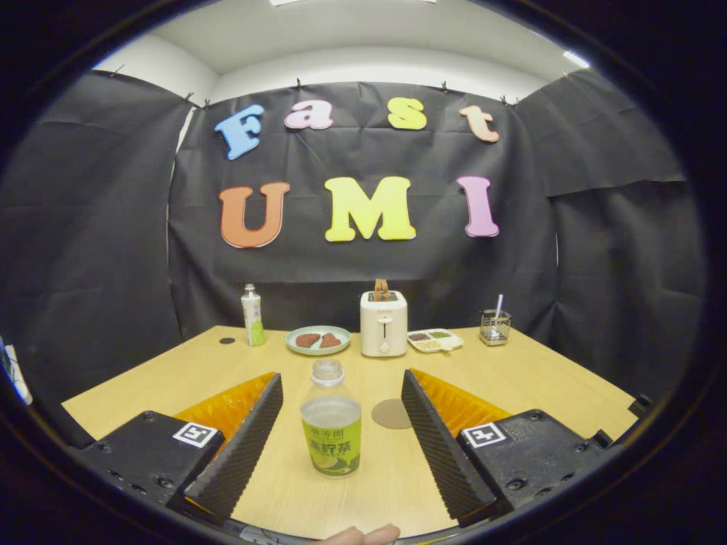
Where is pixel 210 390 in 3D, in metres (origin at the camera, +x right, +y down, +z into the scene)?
(-0.295, 0.269, 0.356)

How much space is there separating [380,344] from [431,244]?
1.618ft

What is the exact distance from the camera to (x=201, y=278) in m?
0.84

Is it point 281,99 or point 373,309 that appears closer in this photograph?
point 373,309

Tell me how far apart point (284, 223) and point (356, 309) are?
1.511ft

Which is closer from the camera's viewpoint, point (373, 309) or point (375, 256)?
point (373, 309)

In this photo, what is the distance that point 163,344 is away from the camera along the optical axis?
0.72 metres

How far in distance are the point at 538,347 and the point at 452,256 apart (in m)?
0.51

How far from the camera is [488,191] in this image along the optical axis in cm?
91.4

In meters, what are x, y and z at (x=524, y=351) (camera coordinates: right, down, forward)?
(0.481, 0.259, 0.563)

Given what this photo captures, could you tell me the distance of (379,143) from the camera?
91.7 centimetres

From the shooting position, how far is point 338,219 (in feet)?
2.95

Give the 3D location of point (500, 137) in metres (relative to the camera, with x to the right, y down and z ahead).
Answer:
(0.728, -0.795, 0.910)

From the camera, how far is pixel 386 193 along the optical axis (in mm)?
912

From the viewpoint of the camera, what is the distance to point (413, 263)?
90.0cm

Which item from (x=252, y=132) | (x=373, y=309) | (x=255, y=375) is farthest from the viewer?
(x=252, y=132)

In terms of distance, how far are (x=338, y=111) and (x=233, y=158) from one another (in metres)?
0.55

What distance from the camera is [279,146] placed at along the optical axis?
89.1cm

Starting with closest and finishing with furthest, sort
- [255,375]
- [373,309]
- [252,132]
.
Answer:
[255,375] < [373,309] < [252,132]

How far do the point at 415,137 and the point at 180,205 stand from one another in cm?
109.5

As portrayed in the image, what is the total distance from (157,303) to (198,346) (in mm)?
397

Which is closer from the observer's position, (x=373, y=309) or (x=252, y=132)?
(x=373, y=309)

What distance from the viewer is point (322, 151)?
0.90 metres
